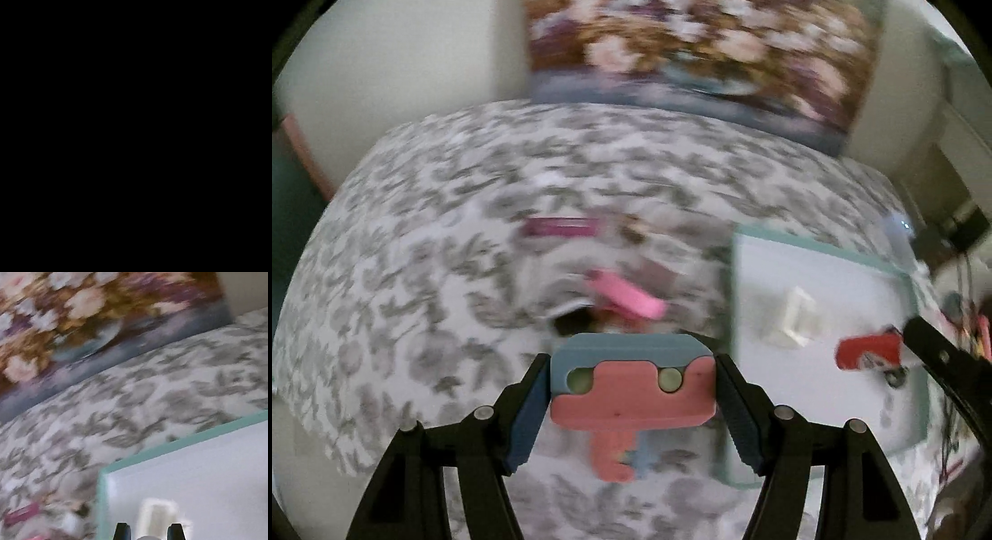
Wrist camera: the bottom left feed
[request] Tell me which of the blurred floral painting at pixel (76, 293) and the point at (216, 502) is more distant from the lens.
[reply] blurred floral painting at pixel (76, 293)
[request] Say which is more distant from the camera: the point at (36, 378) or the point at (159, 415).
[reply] point at (36, 378)
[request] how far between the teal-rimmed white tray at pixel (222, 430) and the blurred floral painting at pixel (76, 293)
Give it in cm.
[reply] 35.8
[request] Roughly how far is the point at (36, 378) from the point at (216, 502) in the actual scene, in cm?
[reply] 45.6
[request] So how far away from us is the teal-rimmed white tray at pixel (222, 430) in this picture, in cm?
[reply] 26.3
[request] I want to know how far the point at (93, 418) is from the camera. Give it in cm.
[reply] 42.0
